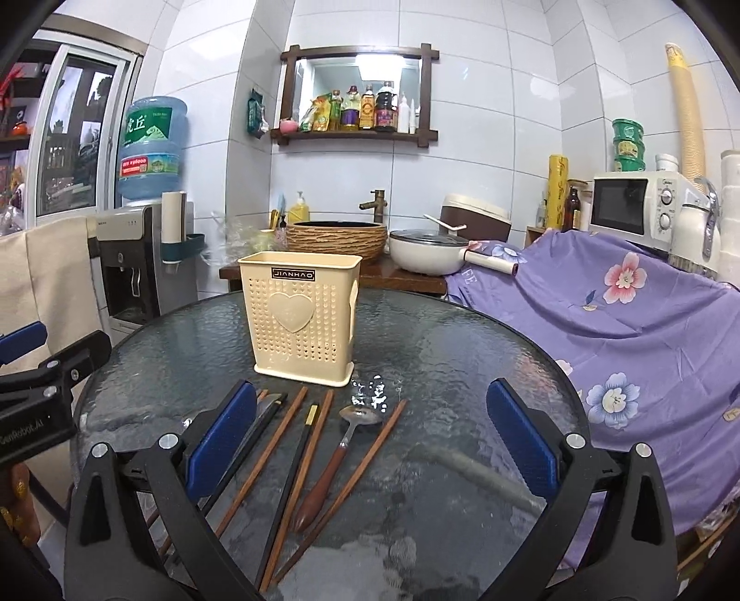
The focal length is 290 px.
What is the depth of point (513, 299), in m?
0.789
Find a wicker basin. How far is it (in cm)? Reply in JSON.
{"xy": [360, 238], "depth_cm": 93.8}
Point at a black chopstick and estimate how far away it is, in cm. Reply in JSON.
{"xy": [314, 407], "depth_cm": 30.0}
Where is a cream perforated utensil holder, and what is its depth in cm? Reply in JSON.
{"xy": [299, 297], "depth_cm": 31.8}
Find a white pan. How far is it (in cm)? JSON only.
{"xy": [420, 251], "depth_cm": 88.5}
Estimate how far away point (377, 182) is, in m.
1.251
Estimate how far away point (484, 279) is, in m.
0.862
